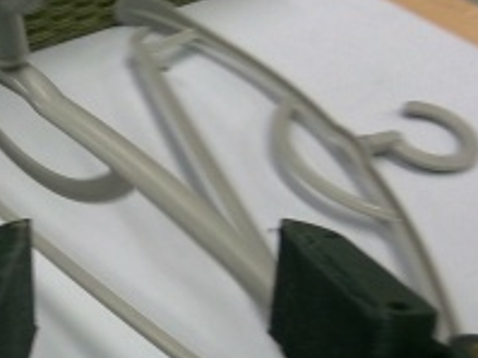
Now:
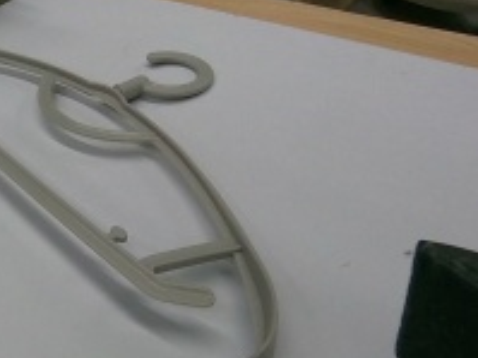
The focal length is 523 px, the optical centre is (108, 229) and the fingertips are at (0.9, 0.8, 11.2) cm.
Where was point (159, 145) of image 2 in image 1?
[398, 228]
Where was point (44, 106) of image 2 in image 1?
[276, 134]
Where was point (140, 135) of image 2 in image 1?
[378, 211]
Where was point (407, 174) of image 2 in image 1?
out of view
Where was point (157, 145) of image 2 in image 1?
[395, 227]
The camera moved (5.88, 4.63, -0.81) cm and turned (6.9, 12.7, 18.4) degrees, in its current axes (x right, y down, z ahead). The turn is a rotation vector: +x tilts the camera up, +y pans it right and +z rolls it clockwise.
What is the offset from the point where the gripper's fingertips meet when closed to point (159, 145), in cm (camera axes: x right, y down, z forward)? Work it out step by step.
Match in image 1: (398, 228)
Lens distortion: small
Corrected for the turn = (398, 228) rotated by (-6.9, -12.7, -18.4) degrees = (258, 222)
Disparity in x = 258 - 159 = 99 px
Pixels from centre = 258 - 108 = 150 px
Depth = (focal length · move right - pixels from centre · move ahead) / disparity = (523 · 5.88 - 150 · (-0.81)) / 99 = (3075.24 - (-121.5)) / 99 = 3196.74 / 99 = 32.3 cm
Right of the camera = (x - centre x) · depth / focal length = (159 - 108) · 32.3 / 523 = 3.1 cm
Down from the camera = (y - centre y) · depth / focal length = (145 - 229) · 32.3 / 523 = -5.2 cm
Offset = (right, down, depth) - fingertips = (3.1, -5.2, 32.3) - (0.9, 0.8, 11.2) = (2.2, -6.0, 21.1) cm
If I closed now, would that point be between the fingertips? no
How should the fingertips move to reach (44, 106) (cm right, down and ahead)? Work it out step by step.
Match in image 1: (276, 134)
Lens distortion: small
Corrected for the turn = (276, 134) rotated by (-6.9, -12.7, -18.4) degrees = (129, 172)
Disparity in x = 129 - 44 = 85 px
Pixels from centre = 129 - 108 = 21 px
Depth = (focal length · move right - pixels from centre · move ahead) / disparity = (523 · 5.88 - 21 · (-0.81)) / 85 = (3075.24 - (-17.01)) / 85 = 3092.25 / 85 = 36.4 cm
Right of the camera = (x - centre x) · depth / focal length = (44 - 108) · 36.4 / 523 = -4.5 cm
Down from the camera = (y - centre y) · depth / focal length = (106 - 229) · 36.4 / 523 = -8.6 cm
Offset = (right, down, depth) - fingertips = (-4.5, -8.6, 36.4) - (0.9, 0.8, 11.2) = (-5.4, -9.4, 25.2) cm
If I closed now, would that point be between the fingertips? no
